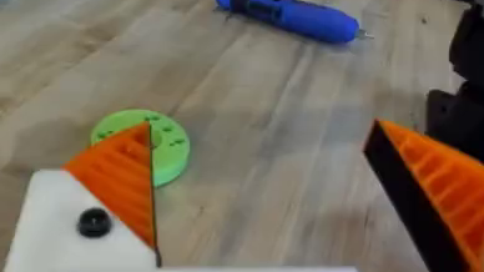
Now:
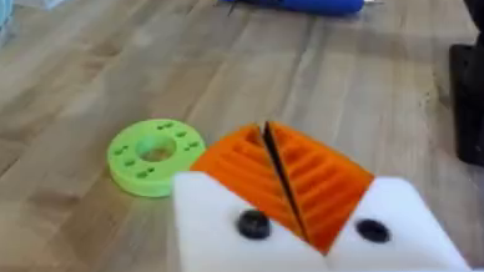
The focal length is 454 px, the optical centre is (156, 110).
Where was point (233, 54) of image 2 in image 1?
[225, 61]
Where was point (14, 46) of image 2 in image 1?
[5, 13]
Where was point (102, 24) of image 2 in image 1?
[99, 7]
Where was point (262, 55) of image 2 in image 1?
[253, 67]
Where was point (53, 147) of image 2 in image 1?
[34, 120]
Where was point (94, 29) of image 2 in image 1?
[89, 10]
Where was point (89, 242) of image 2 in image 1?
hidden
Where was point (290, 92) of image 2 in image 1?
[276, 107]
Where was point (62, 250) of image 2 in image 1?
hidden
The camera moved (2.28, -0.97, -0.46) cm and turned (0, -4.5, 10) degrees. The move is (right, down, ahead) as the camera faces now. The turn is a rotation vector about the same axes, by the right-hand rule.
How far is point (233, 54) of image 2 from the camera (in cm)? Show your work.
Same point in image 1: (225, 61)
Lens distortion: small
With the camera's turn undone = (225, 61) rotated by (0, 4.5, -10) degrees = (252, 46)
Parallax in x = 252 - 233 = 19 px
Pixels from centre = 252 - 156 = 96 px
Depth = (focal length × move right - pixels from centre × move ahead) / parallax = (454 × 2.28 - 96 × (-0.46)) / 19 = (1035.12 - (-44.16)) / 19 = 1079.28 / 19 = 56.8 cm
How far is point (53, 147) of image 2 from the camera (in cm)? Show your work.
Same point in image 1: (34, 120)
Lens distortion: small
With the camera's turn undone = (34, 120) rotated by (0, 4.5, -10) degrees = (75, 137)
Parallax in x = 75 - 53 = 22 px
Pixels from centre = 75 - 156 = -81 px
Depth = (focal length × move right - pixels from centre × move ahead) / parallax = (454 × 2.28 - (-81) × (-0.46)) / 22 = (1035.12 - 37.26) / 22 = 997.86 / 22 = 45.4 cm
